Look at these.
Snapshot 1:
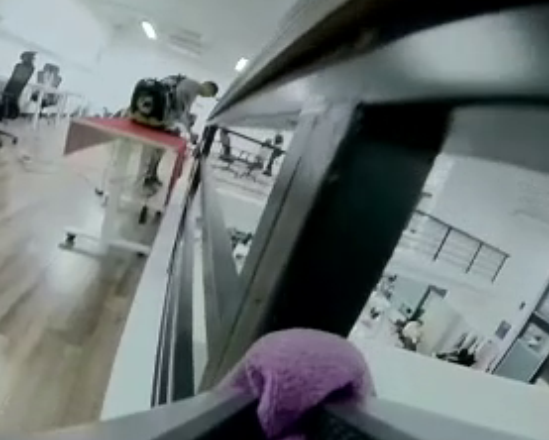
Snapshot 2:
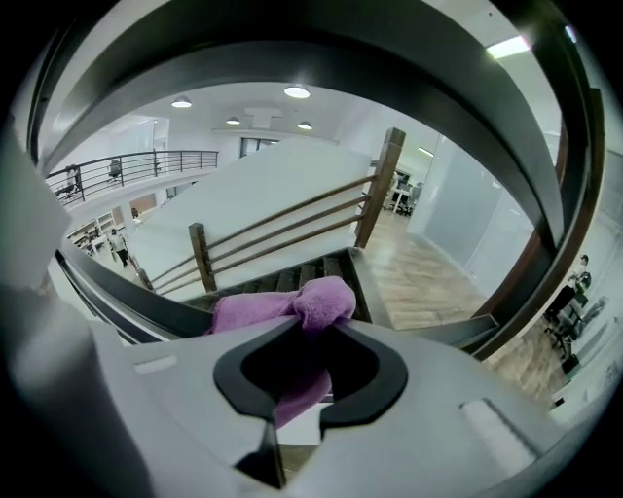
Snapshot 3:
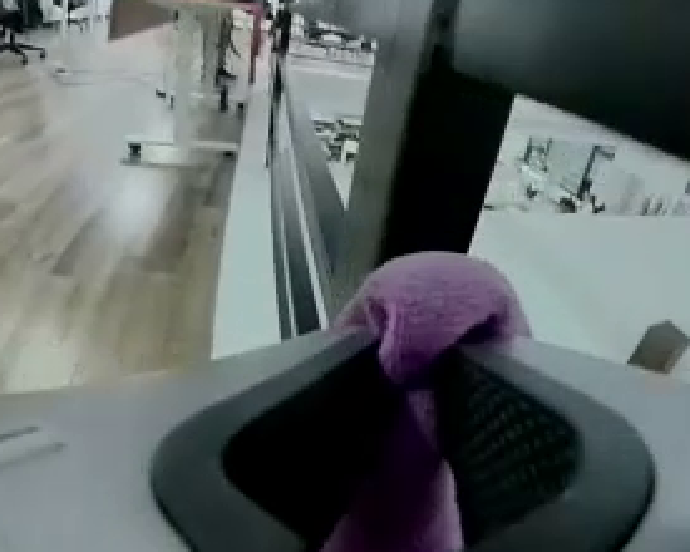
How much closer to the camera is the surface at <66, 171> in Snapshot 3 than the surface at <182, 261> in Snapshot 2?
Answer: 0.37 m
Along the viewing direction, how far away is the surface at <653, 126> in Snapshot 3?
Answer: 0.06 m
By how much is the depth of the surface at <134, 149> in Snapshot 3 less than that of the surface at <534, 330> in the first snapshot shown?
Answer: 3.62 m
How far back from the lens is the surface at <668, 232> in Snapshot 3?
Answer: 1.24 m
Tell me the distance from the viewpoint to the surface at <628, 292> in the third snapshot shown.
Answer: 1.47 m
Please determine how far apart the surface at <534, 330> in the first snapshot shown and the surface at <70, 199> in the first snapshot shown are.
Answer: 8.90 m
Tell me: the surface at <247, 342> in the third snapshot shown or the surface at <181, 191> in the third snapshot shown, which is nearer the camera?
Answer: the surface at <247, 342> in the third snapshot shown
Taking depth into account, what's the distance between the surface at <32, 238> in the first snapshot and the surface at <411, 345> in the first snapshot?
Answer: 8.61 m
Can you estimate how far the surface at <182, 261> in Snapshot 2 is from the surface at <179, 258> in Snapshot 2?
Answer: 0.07 m
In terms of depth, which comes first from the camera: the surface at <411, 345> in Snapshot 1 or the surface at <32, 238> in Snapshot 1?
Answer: the surface at <32, 238> in Snapshot 1
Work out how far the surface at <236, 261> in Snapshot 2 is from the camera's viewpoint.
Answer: 1.81 m
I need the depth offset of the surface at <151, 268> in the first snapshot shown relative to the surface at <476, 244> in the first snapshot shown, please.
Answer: -4.44 m
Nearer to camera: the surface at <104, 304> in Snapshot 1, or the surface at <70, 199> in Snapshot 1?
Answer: the surface at <104, 304> in Snapshot 1
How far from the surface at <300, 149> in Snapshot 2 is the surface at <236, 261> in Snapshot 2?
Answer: 1.56 m
